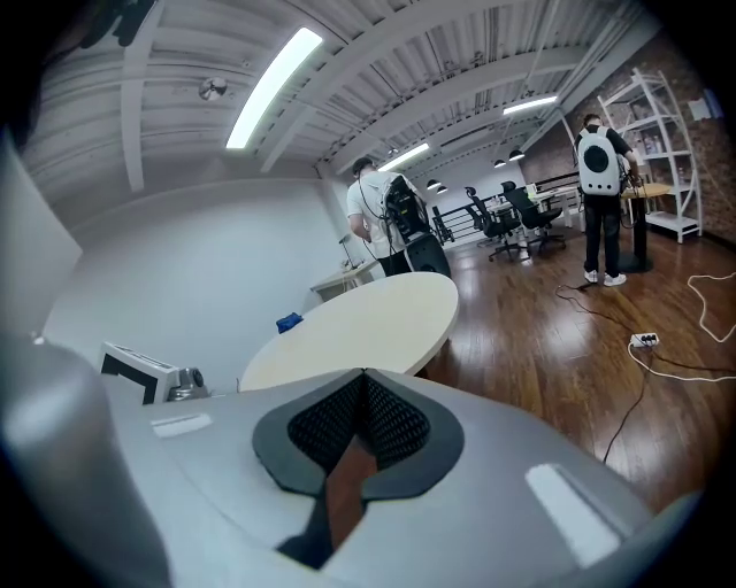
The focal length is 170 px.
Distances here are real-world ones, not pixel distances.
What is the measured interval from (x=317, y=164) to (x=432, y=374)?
3.77m

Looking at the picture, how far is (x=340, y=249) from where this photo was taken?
314.0 cm

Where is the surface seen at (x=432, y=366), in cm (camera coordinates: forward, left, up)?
(115.4, -46.2, -57.2)

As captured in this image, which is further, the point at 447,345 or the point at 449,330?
the point at 447,345

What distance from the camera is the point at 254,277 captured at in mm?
1882

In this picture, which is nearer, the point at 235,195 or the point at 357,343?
the point at 357,343

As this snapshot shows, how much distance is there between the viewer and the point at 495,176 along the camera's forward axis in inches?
131.45

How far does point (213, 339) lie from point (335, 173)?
11.168ft

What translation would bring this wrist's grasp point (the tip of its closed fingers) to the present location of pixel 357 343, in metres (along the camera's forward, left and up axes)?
(0.391, 0.030, -0.112)

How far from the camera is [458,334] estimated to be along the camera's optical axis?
134.9cm

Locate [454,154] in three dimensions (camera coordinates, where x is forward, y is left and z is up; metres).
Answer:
(3.508, -2.185, 3.437)

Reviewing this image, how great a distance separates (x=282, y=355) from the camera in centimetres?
62.0

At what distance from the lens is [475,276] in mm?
2197

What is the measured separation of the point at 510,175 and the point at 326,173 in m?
4.37

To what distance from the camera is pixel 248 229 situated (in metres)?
1.88

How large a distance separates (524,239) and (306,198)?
3933 mm

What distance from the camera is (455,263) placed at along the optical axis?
9.935 feet

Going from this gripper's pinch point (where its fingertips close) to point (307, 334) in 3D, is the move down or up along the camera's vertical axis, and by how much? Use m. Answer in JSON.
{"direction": "down", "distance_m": 0.154}

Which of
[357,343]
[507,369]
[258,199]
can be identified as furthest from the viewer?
[258,199]

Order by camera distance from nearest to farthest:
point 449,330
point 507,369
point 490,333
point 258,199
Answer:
point 449,330
point 507,369
point 490,333
point 258,199

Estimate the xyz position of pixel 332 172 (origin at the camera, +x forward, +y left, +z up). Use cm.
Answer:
(301.7, 72.1, 229.2)

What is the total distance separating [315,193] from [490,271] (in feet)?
10.36

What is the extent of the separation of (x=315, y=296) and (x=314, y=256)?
0.64 metres

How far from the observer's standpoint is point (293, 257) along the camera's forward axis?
2351 mm

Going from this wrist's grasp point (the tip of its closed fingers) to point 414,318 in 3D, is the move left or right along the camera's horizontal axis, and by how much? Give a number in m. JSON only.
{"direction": "right", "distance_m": 0.139}

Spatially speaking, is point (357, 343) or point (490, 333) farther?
point (490, 333)

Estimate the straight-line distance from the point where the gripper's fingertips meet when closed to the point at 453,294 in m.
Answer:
0.49
